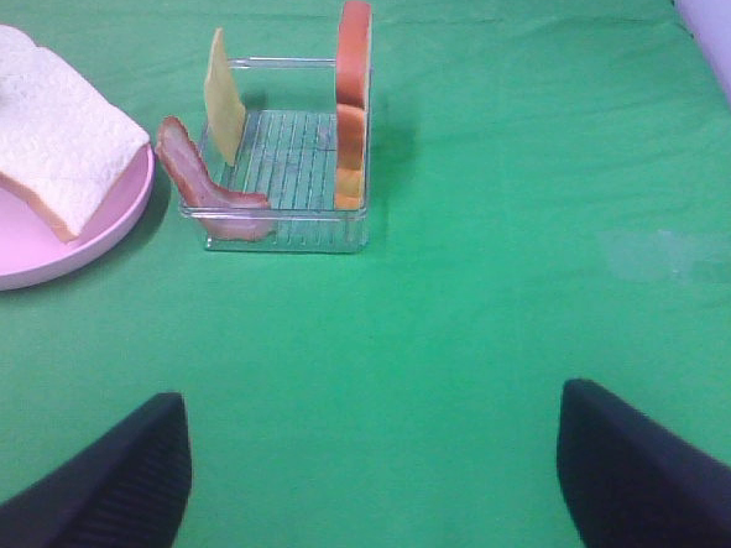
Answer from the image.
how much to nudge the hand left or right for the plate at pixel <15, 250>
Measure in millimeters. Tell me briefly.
From here, 247 mm to the left.
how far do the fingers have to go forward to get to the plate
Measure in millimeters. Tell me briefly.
Approx. 332 mm.
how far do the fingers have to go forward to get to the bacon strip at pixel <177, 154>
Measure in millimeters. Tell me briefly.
About 332 mm along the axis.
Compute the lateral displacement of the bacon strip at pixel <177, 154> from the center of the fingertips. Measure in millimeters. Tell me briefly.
Maybe 124 mm to the left.
